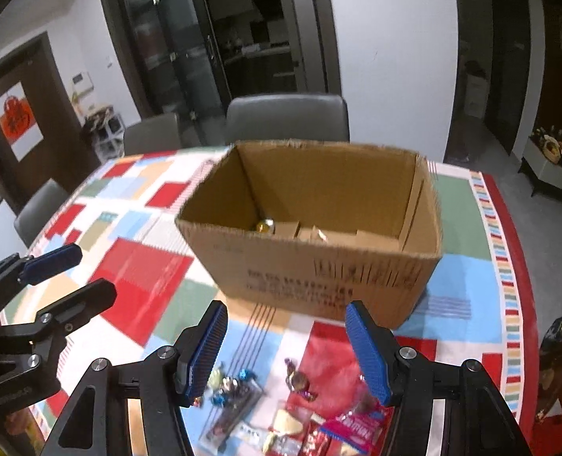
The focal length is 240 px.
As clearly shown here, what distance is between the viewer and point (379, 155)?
25.0cm

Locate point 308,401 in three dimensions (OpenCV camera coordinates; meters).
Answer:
(0.029, 0.187, 0.213)

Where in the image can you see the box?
[322,278]

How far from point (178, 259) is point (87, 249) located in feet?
1.076

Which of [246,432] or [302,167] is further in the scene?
[302,167]

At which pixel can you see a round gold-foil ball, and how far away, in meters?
[265,226], 0.376 meters

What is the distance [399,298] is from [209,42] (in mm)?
1613

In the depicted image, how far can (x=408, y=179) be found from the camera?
0.256m

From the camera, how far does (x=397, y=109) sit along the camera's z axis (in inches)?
41.12

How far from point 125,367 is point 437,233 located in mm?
203

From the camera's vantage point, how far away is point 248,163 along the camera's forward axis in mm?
323

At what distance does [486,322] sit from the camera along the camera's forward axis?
0.710 ft

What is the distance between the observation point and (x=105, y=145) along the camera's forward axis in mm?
1674

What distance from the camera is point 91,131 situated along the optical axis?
59.91 inches

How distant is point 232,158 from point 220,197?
0.054 metres

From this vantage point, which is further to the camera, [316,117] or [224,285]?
[316,117]

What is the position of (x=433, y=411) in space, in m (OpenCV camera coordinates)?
(0.166, 0.198, 0.169)

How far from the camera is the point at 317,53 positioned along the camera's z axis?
3.493ft

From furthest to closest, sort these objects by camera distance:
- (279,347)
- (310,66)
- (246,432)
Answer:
1. (310,66)
2. (279,347)
3. (246,432)

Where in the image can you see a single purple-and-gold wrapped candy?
(298, 381)
